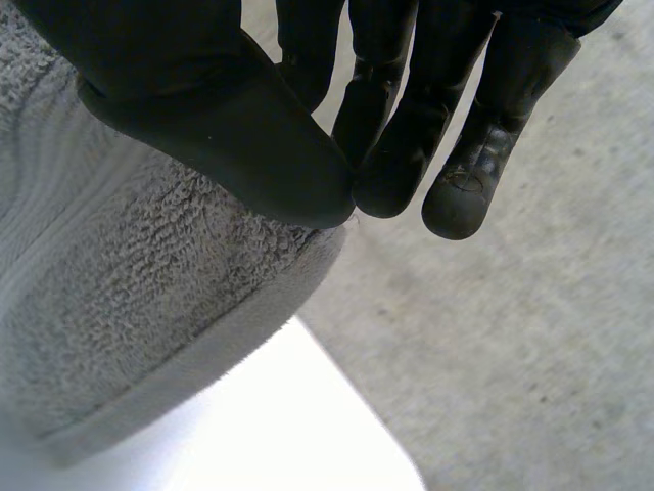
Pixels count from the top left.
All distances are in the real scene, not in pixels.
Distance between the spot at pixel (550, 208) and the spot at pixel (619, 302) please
They're about 6.0 in apart.

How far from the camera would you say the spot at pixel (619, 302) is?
Looks like 20.7 in.

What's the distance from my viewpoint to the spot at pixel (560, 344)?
21.5 in.

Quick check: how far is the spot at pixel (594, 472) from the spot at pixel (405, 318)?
roughly 13.0 in

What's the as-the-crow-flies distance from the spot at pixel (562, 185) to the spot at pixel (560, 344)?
Looks like 8.5 in.

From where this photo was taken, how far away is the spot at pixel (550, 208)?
21.0 in from the camera.

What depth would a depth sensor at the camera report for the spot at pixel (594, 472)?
The spot at pixel (594, 472) sits about 21.7 in away.

